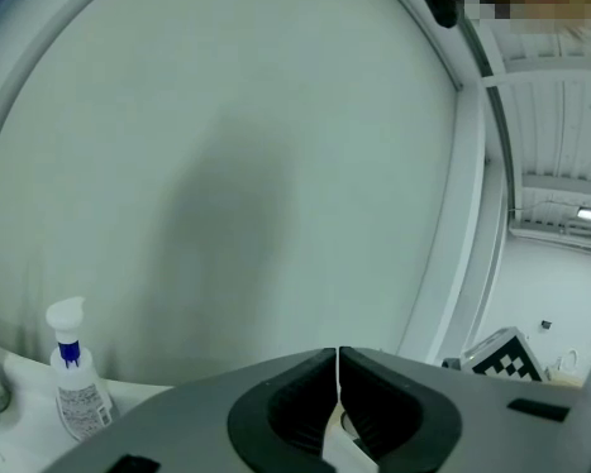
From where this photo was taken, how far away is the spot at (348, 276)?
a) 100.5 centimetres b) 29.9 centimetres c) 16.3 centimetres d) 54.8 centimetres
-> d
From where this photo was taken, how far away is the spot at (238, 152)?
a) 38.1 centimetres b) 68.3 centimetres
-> a
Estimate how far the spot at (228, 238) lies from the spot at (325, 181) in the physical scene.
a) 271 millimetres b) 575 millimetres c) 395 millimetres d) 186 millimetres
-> a
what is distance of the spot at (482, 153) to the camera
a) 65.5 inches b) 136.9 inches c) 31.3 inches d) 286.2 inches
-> c
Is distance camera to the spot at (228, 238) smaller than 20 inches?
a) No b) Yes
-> b
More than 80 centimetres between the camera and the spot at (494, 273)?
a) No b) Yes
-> b
